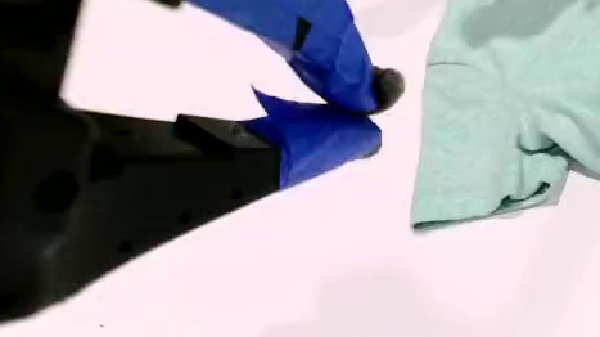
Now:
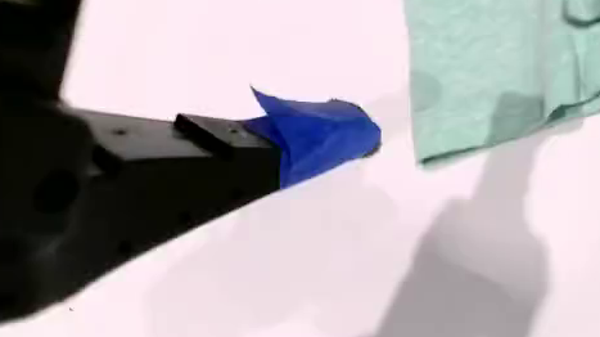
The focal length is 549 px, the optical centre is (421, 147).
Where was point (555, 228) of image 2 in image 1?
[484, 244]
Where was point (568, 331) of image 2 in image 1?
[481, 311]
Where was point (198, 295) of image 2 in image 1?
[207, 293]
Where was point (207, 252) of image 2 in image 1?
[223, 260]
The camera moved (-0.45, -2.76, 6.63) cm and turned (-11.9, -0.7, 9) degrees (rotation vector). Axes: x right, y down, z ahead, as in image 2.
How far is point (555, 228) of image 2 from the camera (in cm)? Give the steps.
Same point in image 1: (484, 244)
Lens distortion: too large to triangulate
Estimated depth ≈ 12.9 cm
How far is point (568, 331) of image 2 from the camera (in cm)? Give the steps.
Same point in image 1: (481, 311)
Lens distortion: too large to triangulate
Estimated depth ≈ 12.3 cm
